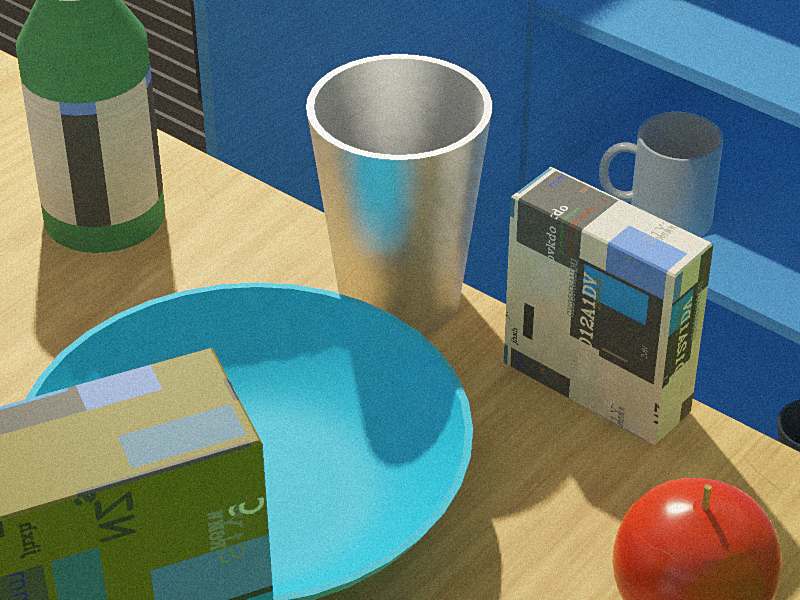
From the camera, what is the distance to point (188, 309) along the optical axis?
0.77 m

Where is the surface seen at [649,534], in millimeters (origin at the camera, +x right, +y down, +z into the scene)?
(87, 82, 647)

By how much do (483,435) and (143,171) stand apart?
201 mm

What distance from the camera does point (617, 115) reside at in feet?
6.88

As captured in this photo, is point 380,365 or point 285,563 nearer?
point 285,563

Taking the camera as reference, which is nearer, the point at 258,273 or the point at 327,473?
the point at 327,473

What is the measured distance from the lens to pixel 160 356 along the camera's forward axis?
2.499 feet

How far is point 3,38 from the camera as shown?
2.74 metres

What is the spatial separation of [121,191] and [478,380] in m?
0.18

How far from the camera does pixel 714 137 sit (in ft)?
6.34

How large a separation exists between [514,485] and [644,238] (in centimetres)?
11.0

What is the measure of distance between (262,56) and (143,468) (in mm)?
1123

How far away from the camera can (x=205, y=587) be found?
20.12 inches

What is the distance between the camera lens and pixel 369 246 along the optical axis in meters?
0.76

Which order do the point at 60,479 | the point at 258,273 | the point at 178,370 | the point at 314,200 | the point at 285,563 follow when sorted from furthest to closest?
the point at 314,200 > the point at 258,273 > the point at 285,563 > the point at 178,370 > the point at 60,479

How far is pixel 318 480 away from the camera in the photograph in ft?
2.39

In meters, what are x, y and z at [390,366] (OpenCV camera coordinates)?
(-0.004, 0.027, 0.752)
